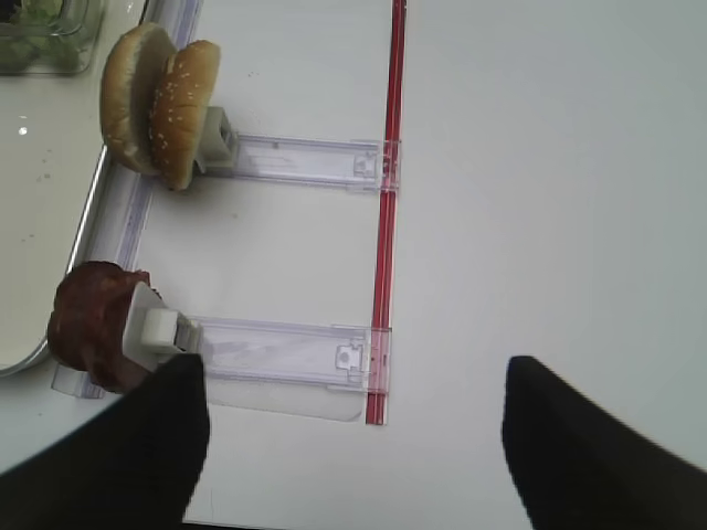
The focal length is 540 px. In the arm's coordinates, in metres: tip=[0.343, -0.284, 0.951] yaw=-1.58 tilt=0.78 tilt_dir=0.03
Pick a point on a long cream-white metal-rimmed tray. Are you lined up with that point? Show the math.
Long cream-white metal-rimmed tray: pixel (52, 154)
Where the gripper would land if it went straight down: (365, 445)
Gap right in the picture: about -0.214 m
Gap up in the picture: about 0.187 m
Picture right, in the arm's axes = (cos(yaw), sin(yaw)) = (cos(-1.58), sin(-1.58)) = (-0.009, -1.000)
Picture up, in the arm's axes = (-sin(yaw), cos(yaw)) = (1.000, -0.009)
Move = gap right * picture right + gap up * picture up = -0.214 * (-0.009, -1.000) + 0.187 * (1.000, -0.009) = (0.189, 0.212) m
Target = tip + move = (0.343, -0.284) + (0.189, 0.212) = (0.532, -0.072) m
Length of the move = sqrt(0.189^2 + 0.212^2) = 0.284 m
Lined up (within 0.02 m)? 0.284 >= 0.02, so no
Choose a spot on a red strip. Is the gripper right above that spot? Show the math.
Red strip: pixel (387, 225)
Where the gripper would land if it went straight down: (365, 445)
Gap right in the picture: about 0.015 m
Gap up in the picture: about 0.136 m
Picture right, in the arm's axes = (cos(yaw), sin(yaw)) = (cos(-1.58), sin(-1.58)) = (-0.009, -1.000)
Picture up, in the arm's axes = (-sin(yaw), cos(yaw)) = (1.000, -0.009)
Move = gap right * picture right + gap up * picture up = 0.015 * (-0.009, -1.000) + 0.136 * (1.000, -0.009) = (0.136, -0.016) m
Target = tip + move = (0.343, -0.284) + (0.136, -0.016) = (0.479, -0.300) m
Length of the move = sqrt(0.136^2 + (-0.016)^2) = 0.137 m
Lined up (within 0.02 m)? 0.137 >= 0.02, so no
